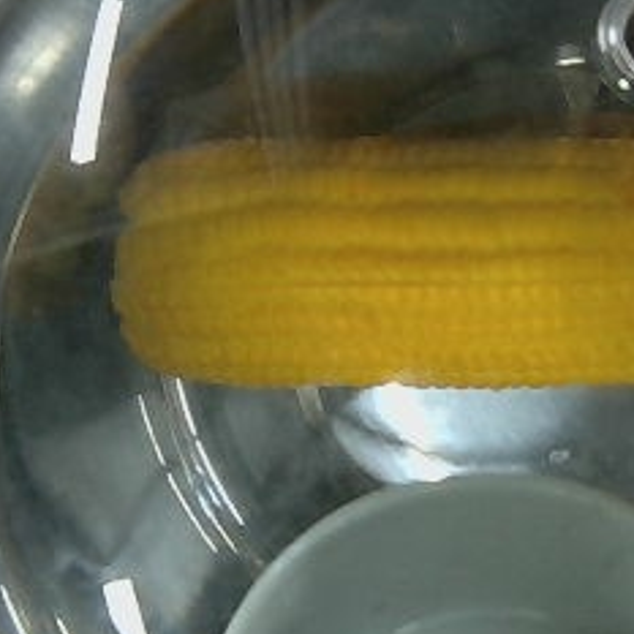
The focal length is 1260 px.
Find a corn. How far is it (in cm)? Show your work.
Pixel: (485, 265)
Endpoints: (595, 140), (595, 382)
Size in pixels = 382 - 140 = 242 px
Actual size ~ 4.4 cm
Distance from the camera = focal length * actual size / size in pixels = 1260 * 4.4 / 242 = 22.9 cm
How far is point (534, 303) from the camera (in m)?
0.222
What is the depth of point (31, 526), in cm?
24.5
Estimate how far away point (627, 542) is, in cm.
15.6
